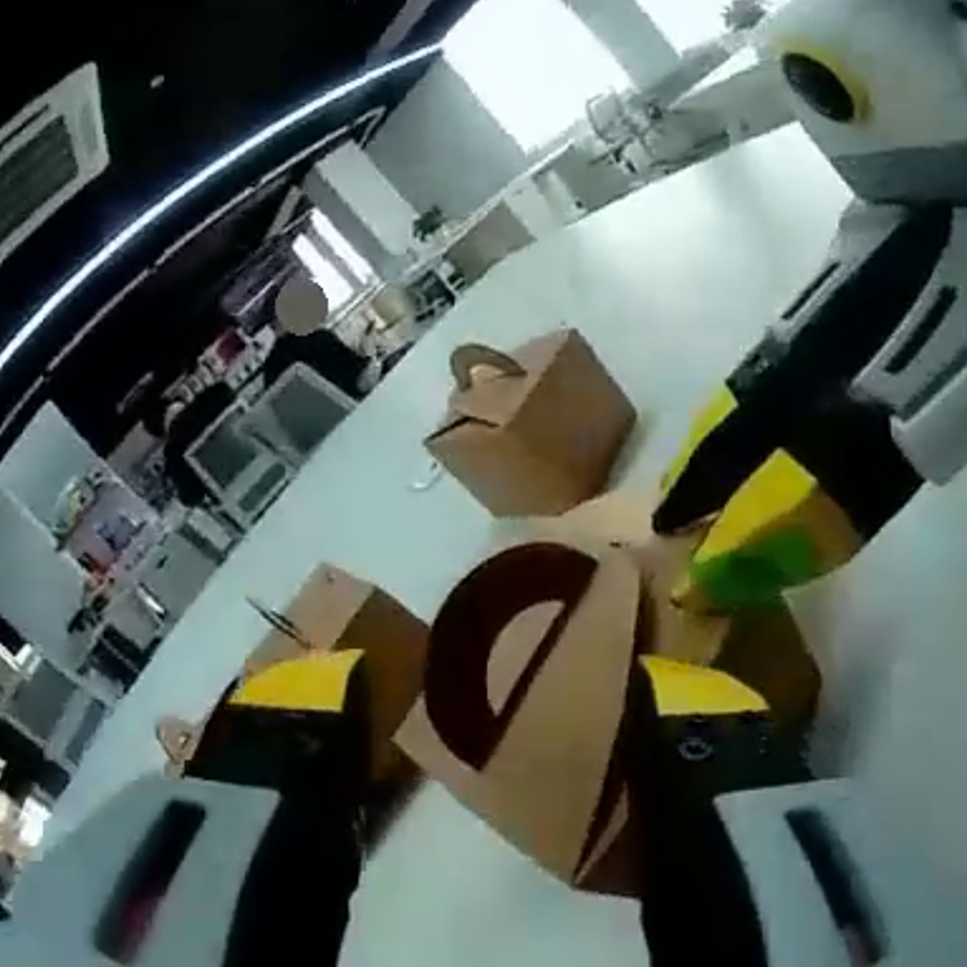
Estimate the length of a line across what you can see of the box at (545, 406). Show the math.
Real size ≈ 12.7 cm
Opposite edges: (455, 473), (602, 365)
Apparent size = sqrt((602 - 455)^2 + (473 - 365)^2) = 182 px
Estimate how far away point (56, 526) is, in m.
2.840
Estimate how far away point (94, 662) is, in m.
2.820
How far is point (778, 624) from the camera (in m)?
0.132
